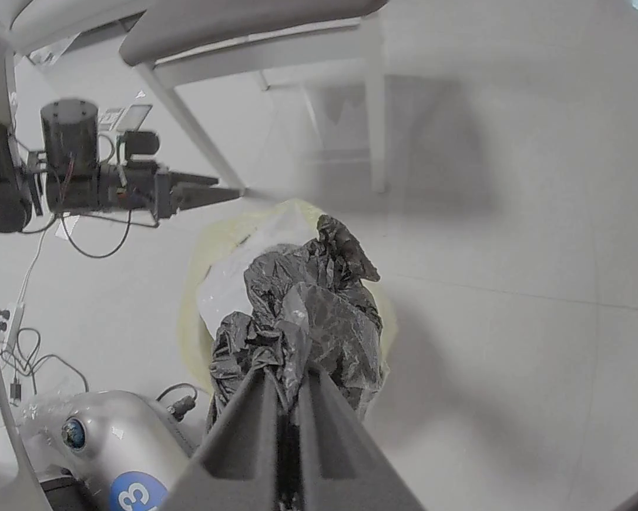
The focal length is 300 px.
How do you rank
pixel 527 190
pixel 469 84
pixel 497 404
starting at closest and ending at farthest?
pixel 497 404 → pixel 527 190 → pixel 469 84

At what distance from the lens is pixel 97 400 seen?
0.369 meters

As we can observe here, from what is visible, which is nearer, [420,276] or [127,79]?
[420,276]

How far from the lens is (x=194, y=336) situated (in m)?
0.375

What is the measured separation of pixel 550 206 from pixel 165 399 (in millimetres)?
923

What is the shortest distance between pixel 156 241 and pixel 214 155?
31.4cm

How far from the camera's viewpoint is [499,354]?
51.5 cm

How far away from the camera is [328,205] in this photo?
67.5cm

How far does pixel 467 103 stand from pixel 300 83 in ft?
1.567

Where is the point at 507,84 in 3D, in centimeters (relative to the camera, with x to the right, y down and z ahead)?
(52.4, -43.5, 67.9)

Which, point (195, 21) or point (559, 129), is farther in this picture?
point (559, 129)

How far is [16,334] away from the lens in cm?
72.4

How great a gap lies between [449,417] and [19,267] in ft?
4.501

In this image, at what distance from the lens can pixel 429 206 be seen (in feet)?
2.053

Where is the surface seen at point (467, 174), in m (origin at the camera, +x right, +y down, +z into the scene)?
(0.332, -0.168, 0.628)

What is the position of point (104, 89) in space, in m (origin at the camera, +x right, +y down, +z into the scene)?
(-0.982, -0.736, 1.055)

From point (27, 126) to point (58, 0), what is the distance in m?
0.780

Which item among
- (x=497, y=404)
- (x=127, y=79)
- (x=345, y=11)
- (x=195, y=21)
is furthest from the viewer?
(x=127, y=79)

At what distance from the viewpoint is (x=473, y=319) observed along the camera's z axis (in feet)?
1.785

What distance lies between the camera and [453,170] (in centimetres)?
63.7

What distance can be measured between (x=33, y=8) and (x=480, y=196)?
8.686ft

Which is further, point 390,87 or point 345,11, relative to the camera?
point 390,87

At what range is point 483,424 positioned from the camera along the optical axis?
0.485 meters
